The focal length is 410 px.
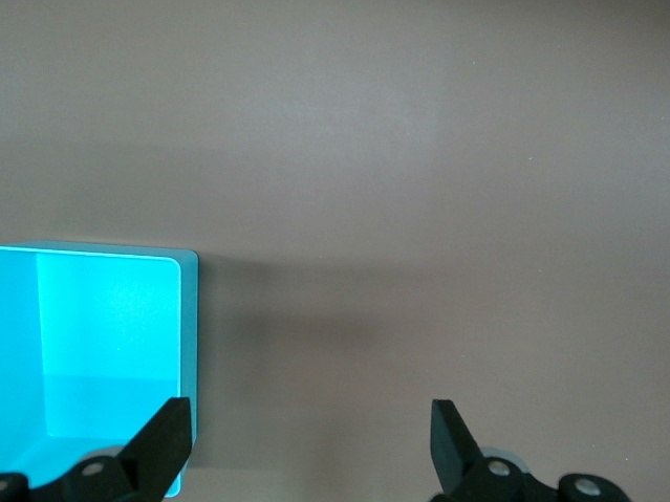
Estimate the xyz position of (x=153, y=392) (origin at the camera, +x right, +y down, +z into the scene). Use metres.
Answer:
(-0.270, 0.211, 0.601)

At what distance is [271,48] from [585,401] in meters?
0.71

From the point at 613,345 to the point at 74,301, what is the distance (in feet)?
2.65

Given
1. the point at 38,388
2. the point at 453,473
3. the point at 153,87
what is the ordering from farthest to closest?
the point at 38,388 → the point at 153,87 → the point at 453,473

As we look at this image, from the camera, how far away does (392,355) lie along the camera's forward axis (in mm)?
610

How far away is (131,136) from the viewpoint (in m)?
0.54

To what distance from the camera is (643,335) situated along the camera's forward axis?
62.1 centimetres

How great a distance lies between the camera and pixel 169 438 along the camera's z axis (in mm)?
130

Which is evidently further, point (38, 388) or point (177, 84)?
point (38, 388)

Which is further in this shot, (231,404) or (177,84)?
(231,404)

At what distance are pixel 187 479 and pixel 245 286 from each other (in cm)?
33.1

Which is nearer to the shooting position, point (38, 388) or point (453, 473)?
point (453, 473)

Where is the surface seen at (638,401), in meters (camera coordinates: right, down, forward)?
(0.488, 0.243, 0.641)

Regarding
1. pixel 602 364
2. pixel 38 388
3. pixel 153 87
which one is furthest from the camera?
pixel 602 364

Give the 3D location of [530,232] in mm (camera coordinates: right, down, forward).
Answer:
(283, -27, 585)

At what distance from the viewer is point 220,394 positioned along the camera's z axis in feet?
2.00

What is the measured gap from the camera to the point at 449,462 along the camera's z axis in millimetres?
124

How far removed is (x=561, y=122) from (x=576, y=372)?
0.38 metres

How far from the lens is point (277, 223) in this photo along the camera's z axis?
1.868ft

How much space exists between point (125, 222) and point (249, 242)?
0.562ft

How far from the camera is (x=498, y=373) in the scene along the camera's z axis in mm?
622

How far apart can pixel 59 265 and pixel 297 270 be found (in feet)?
1.08

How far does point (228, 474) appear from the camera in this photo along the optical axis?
25.02 inches
